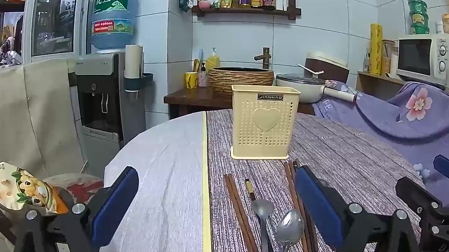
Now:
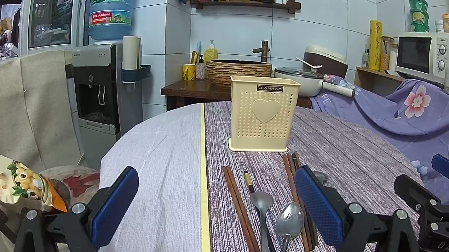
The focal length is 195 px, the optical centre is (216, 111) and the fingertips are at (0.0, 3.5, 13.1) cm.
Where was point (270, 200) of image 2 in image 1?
[271, 207]
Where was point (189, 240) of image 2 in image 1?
[191, 247]
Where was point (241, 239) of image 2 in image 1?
[242, 246]
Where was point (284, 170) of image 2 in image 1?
[285, 178]
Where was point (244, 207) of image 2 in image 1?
[245, 215]
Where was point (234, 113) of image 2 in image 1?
[236, 122]
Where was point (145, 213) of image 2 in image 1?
[148, 221]
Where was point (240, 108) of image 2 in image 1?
[242, 117]
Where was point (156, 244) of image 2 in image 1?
[158, 250]
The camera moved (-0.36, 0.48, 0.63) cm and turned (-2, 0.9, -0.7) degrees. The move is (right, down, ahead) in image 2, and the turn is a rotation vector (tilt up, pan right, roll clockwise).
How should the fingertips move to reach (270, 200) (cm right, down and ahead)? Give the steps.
Match in image 1: (271, 207)
Lens distortion: too large to triangulate
Depth by eye ≈ 26.1 cm
Right of the camera ≈ 8.2 cm
Down from the camera ≈ 13.3 cm
Offset = (right, down, depth) - fingertips = (8.2, 13.3, 26.1) - (0.0, 3.5, 13.1) = (8.2, 9.8, 13.0) cm
Would closing now pinch that exact spot? no
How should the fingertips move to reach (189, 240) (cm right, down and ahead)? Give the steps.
Match in image 1: (191, 247)
Lens distortion: too large to triangulate
Depth by eye ≈ 19.6 cm
Right of the camera ≈ -3.2 cm
Down from the camera ≈ 15.7 cm
Offset = (right, down, depth) - fingertips = (-3.2, 15.7, 19.6) - (0.0, 3.5, 13.1) = (-3.2, 12.2, 6.5) cm
Would closing now pinch that exact spot? no
